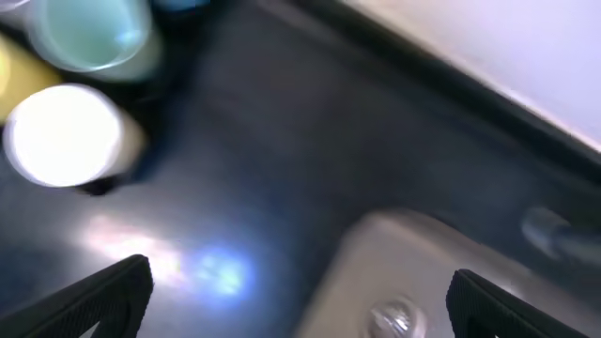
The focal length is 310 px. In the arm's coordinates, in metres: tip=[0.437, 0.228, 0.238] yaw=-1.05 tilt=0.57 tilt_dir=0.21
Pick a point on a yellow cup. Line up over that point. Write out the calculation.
Yellow cup: pixel (28, 76)
Where the gripper would land: (277, 187)
Offset right in the image ≈ -0.185 m
Offset up in the image ≈ 0.093 m
Image right, in the arm's axes = (cos(yaw), sin(yaw)) = (cos(-1.05), sin(-1.05)) = (0.498, -0.867)
Image up, in the arm's axes = (-sin(yaw), cos(yaw)) = (0.867, 0.498)
Move = offset right · image right + offset up · image up = -0.185 · (0.498, -0.867) + 0.093 · (0.867, 0.498) = (-0.011, 0.207) m
New position = tip + move = (0.437, 0.228) + (-0.011, 0.207) = (0.426, 0.435) m
Distance to move = √((-0.011)² + 0.207²) = 0.207 m
Lined up already (within 0.02 m)? 0.207 ≥ 0.02, so no
